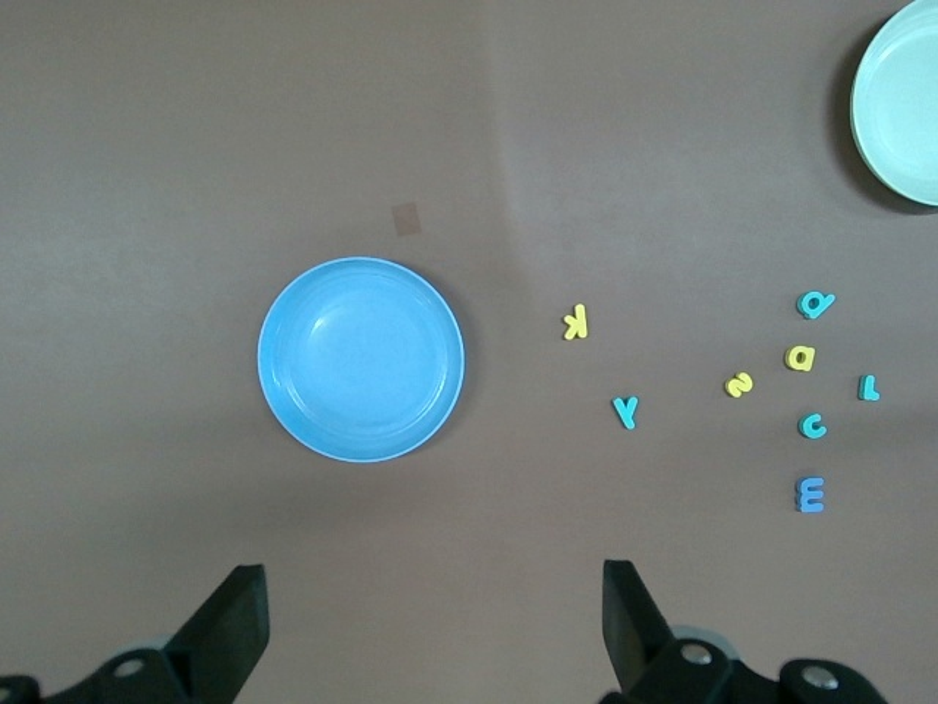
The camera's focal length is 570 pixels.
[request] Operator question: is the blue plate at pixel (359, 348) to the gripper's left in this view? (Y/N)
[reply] Y
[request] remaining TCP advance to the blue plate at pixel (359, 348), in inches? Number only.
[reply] 15.8
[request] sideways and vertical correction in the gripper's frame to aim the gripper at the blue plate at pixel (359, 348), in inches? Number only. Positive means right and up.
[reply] [-4.0, 1.5]
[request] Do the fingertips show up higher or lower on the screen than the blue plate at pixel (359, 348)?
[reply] lower
